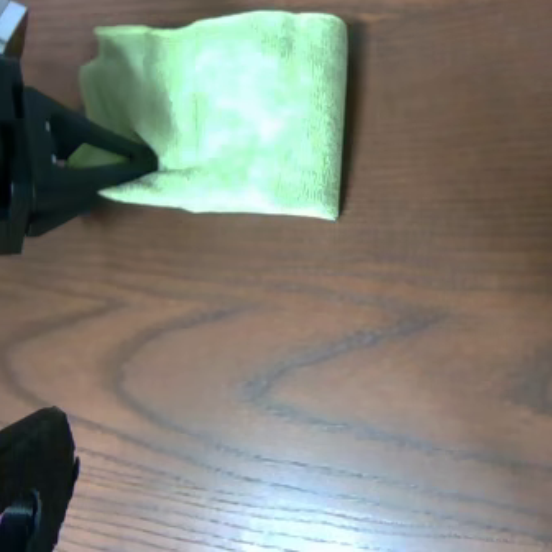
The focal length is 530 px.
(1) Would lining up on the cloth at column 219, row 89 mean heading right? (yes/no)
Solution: no
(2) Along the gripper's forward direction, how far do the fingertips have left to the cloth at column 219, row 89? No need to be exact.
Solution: I'd say 0.25 meters.
